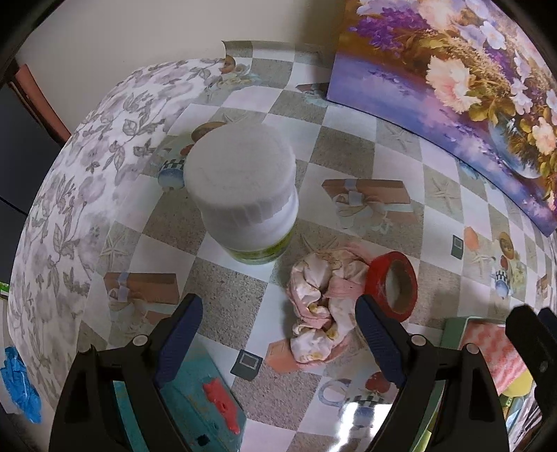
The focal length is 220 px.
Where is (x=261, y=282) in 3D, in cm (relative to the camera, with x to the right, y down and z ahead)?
(-1.4, 4.6, 17.1)

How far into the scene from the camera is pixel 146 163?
0.715ft

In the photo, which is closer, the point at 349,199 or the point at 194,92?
the point at 349,199

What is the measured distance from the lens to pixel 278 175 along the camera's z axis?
8.6 centimetres

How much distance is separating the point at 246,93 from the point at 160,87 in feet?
0.59

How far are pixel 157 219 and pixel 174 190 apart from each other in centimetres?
3.5

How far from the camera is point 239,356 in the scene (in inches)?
5.85

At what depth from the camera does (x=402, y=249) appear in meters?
0.18

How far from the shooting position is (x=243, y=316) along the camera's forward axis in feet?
0.53

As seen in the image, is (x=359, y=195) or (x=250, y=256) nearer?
(x=250, y=256)

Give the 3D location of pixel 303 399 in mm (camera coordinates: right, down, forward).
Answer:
(21, 143, 134)

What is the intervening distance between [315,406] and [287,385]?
3.4 centimetres

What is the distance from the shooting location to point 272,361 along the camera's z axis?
0.484 ft

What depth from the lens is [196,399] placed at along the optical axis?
0.08 metres

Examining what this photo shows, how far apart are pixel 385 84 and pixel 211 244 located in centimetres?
27.6

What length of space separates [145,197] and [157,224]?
40 millimetres

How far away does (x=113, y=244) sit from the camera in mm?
181

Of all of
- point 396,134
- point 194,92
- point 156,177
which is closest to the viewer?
point 156,177

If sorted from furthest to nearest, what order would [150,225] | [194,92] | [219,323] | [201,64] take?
[201,64] → [194,92] → [150,225] → [219,323]

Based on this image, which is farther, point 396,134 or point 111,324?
point 396,134

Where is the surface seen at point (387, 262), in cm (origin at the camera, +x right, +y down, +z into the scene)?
(8.4, 2.8, 14.9)

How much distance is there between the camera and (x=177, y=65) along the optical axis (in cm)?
31.4

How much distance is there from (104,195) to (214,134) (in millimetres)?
218
